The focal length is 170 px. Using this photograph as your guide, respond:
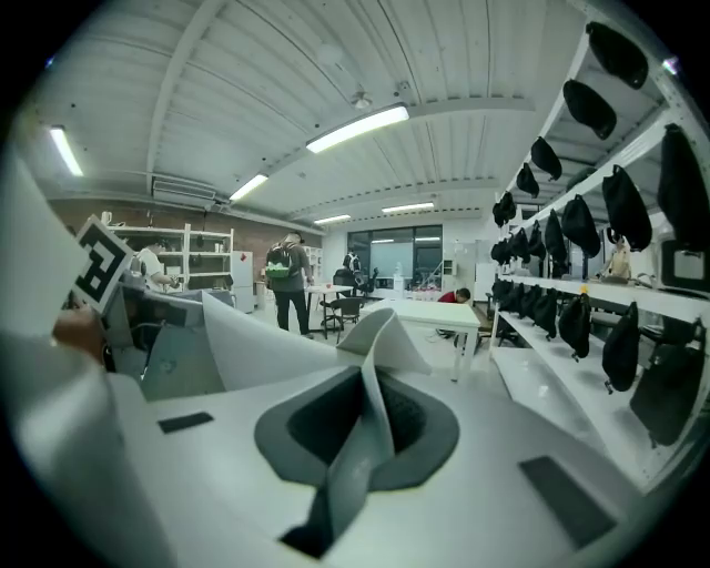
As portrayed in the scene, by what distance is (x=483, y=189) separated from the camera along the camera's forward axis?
2.632m

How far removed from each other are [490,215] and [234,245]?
269.70 inches

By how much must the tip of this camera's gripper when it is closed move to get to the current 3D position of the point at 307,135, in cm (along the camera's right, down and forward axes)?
(-71.5, -202.5, 166.1)

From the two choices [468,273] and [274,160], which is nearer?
[274,160]

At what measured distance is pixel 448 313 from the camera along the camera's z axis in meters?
1.114

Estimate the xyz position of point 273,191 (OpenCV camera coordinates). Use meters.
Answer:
(-2.007, -2.079, 3.286)

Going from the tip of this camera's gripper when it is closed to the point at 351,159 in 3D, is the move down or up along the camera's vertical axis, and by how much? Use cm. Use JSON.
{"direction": "up", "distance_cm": 208.2}

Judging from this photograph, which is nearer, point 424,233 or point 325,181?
point 325,181

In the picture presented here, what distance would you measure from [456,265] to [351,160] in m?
3.673

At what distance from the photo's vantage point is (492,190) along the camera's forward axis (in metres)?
2.639

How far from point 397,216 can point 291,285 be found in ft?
12.612

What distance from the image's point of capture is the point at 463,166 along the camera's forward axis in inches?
91.54

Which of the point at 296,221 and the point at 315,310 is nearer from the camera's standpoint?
the point at 315,310

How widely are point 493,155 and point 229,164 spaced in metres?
4.309

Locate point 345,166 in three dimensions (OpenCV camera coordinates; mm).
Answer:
(-284, -2048, 2617)

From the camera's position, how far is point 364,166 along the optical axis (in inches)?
103.07

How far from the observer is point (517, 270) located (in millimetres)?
1178

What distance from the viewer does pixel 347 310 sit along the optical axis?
231.3 centimetres

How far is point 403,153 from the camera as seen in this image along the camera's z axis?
2198mm

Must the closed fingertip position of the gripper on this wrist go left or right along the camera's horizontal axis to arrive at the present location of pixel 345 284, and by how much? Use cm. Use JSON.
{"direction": "left", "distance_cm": 32.3}

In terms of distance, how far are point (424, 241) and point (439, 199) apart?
4.206 feet

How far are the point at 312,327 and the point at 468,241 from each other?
4535 mm

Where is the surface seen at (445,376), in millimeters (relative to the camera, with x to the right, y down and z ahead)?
(852, 959, 1470)

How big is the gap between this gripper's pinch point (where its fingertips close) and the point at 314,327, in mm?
3025

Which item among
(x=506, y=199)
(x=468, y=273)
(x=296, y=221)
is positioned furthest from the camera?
(x=296, y=221)

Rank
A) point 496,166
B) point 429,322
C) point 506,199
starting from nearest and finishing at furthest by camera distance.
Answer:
point 429,322 → point 506,199 → point 496,166

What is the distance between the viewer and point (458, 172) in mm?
2512
